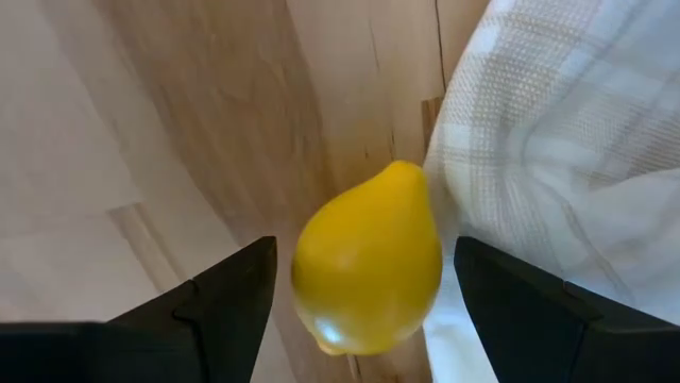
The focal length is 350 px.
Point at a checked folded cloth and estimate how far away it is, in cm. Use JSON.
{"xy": [563, 150], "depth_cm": 10.8}
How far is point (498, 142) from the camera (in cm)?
10.4
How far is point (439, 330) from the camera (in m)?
0.132
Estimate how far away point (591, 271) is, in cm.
10.8
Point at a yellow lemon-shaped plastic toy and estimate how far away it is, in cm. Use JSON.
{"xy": [367, 261], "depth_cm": 9.2}
